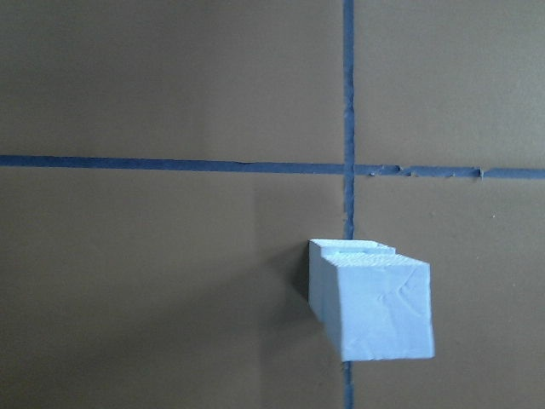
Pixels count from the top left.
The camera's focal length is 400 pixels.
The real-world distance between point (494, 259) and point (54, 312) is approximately 41 centimetres.
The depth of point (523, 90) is 38 centimetres.
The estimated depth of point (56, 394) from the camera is 35 centimetres.
